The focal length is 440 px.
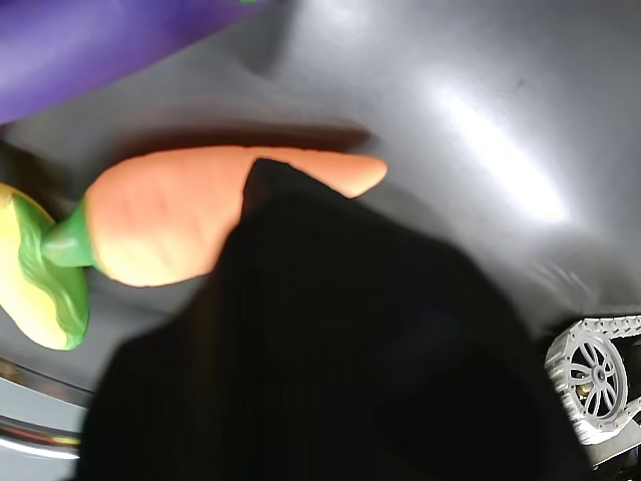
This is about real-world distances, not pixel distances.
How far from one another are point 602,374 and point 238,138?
0.35 metres

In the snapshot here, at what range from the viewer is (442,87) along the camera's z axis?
0.466ft

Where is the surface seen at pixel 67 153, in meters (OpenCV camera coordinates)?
(-0.102, -0.038, 0.155)

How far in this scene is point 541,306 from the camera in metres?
0.29

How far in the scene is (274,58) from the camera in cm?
13.2

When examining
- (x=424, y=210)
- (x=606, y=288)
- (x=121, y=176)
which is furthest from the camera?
(x=606, y=288)

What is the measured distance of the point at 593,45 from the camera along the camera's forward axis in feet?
0.39

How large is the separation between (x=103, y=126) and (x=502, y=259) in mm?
219

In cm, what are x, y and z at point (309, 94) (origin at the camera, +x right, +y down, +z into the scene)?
(0.0, -5.2, 14.4)

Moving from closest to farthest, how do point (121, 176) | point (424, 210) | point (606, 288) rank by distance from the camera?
point (121, 176) < point (424, 210) < point (606, 288)

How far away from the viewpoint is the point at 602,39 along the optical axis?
0.12 metres

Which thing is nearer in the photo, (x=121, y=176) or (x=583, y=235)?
(x=121, y=176)

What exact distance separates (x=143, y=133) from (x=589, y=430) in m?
0.36

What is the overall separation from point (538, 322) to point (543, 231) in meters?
0.13

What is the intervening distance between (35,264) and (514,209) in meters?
0.23

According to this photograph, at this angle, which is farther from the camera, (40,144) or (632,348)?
(632,348)

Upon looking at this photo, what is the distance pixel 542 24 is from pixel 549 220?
0.397 feet

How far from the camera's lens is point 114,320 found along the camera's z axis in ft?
0.91

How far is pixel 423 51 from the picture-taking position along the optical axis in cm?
13.0

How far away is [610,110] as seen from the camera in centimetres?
14.3

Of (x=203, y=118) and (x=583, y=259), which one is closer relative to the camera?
(x=203, y=118)

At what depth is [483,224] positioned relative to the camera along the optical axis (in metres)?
0.21

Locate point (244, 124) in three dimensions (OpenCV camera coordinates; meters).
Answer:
(-0.024, -0.044, 0.153)
